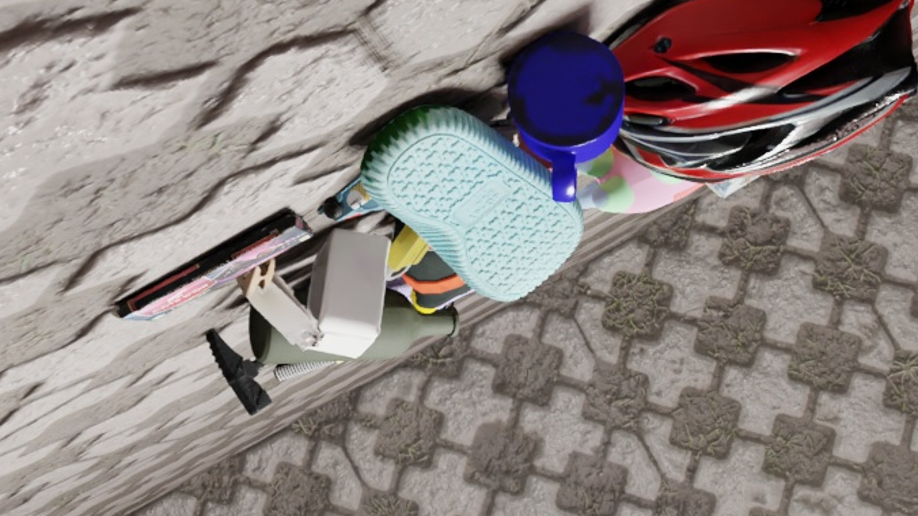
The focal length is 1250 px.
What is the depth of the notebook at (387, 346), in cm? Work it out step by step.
Opposite edges: (273, 364), (458, 310)
Actual size ≈ 21.8 cm
Size in the image = √((458 − 273)² + (364 − 310)²) = 193 px
Depth = focal length × actual size / size in the image = 1250 × 21.8 / 193 = 141.2 cm
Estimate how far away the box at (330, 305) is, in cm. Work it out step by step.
Opposite edges: (239, 282), (385, 282)
Actual size ≈ 13.0 cm
Size in the image = 385 − 239 = 146 px
Depth = focal length × actual size / size in the image = 1250 × 13.0 / 146 = 111.3 cm
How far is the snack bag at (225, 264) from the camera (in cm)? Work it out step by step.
Opposite edges: (118, 317), (303, 218)
Actual size ≈ 16.2 cm
Size in the image = √((303 − 118)² + (317 − 218)²) = 210 px
Depth = focal length × actual size / size in the image = 1250 × 16.2 / 210 = 96.4 cm
